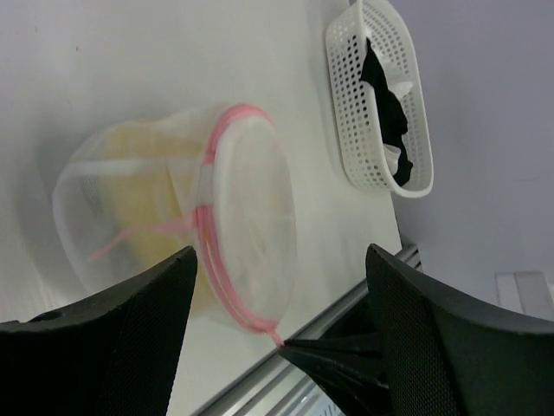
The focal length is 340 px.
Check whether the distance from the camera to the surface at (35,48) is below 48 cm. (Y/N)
Y.
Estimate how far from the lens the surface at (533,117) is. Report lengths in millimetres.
599 mm.
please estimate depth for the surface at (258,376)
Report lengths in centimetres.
38.9 cm.
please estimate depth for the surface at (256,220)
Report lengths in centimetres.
24.4 cm.
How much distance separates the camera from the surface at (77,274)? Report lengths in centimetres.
26.4 cm.
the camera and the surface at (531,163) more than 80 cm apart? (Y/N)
N.
